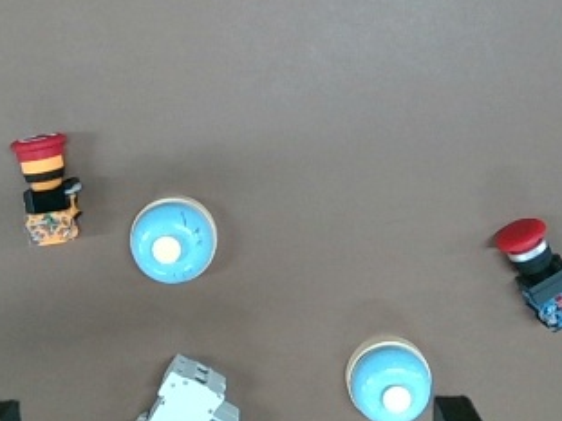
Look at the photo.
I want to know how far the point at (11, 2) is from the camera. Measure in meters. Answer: 0.493 m
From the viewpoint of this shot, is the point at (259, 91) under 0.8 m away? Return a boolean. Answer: True
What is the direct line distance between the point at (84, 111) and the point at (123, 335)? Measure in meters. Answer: 0.173 m
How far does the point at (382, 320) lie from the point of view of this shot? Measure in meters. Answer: 0.545 m
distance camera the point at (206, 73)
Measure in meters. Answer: 0.507 m
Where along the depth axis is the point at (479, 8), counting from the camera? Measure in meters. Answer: 0.502 m
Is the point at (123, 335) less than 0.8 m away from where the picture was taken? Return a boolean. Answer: True
